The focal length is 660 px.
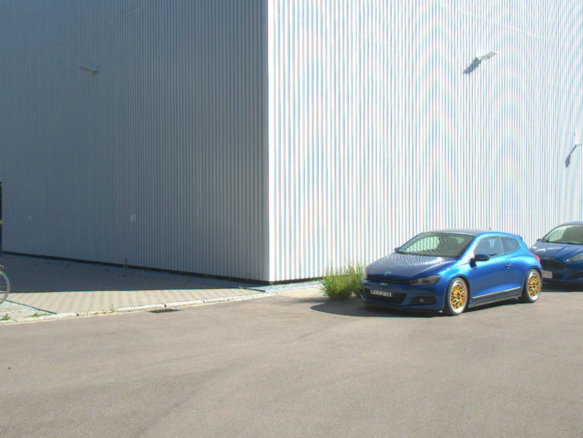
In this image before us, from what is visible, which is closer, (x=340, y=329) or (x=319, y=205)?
(x=340, y=329)

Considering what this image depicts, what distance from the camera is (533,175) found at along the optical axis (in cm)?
2230

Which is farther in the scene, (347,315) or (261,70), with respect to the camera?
(261,70)

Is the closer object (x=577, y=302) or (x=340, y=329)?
(x=340, y=329)

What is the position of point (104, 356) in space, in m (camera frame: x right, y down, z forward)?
(-2.14, 1.51, 7.53)

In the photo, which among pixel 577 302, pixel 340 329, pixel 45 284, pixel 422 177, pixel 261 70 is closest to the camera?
pixel 340 329

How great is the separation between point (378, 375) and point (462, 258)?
521 centimetres

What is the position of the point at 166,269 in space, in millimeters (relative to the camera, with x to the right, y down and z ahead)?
(-3422, 1318, 18003)

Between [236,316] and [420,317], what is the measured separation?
9.98 feet

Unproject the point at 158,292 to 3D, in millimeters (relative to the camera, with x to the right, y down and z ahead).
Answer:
(-2903, 1525, 14391)

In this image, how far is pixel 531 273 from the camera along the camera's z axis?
42.2 ft

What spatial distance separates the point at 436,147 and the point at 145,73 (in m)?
8.51

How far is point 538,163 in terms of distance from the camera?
22.5 m

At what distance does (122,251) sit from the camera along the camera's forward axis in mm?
19923

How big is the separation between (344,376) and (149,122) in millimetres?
13520

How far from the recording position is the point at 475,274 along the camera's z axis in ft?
37.6

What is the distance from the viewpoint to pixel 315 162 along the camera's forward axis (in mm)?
15674

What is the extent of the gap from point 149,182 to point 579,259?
1125 cm

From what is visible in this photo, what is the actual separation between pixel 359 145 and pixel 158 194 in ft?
18.9

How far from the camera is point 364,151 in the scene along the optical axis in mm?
16787

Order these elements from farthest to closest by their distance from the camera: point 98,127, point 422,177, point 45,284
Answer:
1. point 98,127
2. point 422,177
3. point 45,284

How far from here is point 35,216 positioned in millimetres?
25290

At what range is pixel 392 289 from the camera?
11195 millimetres
